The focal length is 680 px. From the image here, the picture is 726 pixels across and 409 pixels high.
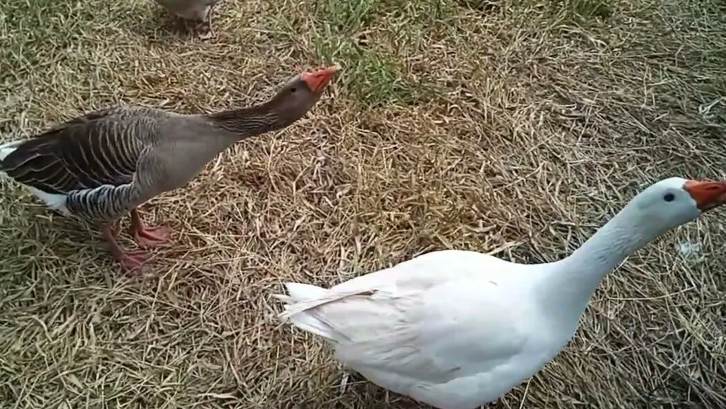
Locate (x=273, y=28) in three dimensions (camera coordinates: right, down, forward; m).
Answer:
(-0.45, -0.88, 3.38)

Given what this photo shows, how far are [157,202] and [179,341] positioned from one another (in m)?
0.64

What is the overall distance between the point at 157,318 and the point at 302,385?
22.6 inches

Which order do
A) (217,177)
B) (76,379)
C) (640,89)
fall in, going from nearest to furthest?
(76,379), (217,177), (640,89)

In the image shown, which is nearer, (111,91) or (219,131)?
(219,131)

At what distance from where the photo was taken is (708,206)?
1666 millimetres

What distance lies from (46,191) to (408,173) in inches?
55.0

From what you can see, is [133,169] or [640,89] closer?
[133,169]

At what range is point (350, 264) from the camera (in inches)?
98.7

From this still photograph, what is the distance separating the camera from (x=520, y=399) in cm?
219

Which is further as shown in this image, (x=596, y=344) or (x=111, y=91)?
(x=111, y=91)

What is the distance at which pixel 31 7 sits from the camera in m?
3.25

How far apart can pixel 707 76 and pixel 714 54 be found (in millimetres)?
179

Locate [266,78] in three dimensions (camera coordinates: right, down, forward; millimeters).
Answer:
(-455, -593, 3178)

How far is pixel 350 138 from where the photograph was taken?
2938 mm

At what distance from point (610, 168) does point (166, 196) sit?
1.86m

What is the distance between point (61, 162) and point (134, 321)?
606 mm

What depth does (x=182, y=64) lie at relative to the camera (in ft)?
10.5

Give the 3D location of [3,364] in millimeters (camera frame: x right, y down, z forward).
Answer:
(-1170, 520, 2160)

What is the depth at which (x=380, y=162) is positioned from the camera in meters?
2.87

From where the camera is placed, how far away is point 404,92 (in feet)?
10.3

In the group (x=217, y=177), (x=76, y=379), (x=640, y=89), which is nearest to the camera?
(x=76, y=379)

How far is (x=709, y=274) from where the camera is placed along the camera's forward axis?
8.47ft
